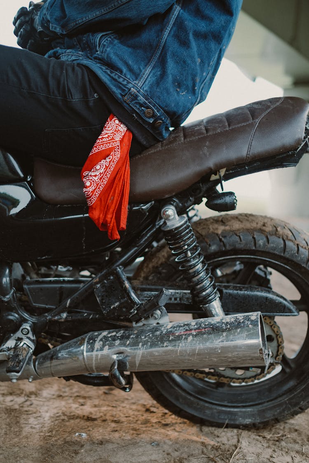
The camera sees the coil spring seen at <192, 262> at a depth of 1.77 metres.
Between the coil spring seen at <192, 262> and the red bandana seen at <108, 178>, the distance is 0.34 metres.
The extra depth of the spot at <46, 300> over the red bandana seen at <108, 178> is 0.25 metres.
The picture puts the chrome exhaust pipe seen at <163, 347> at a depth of 1.70 metres.
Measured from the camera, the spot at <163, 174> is 1.72 metres away.
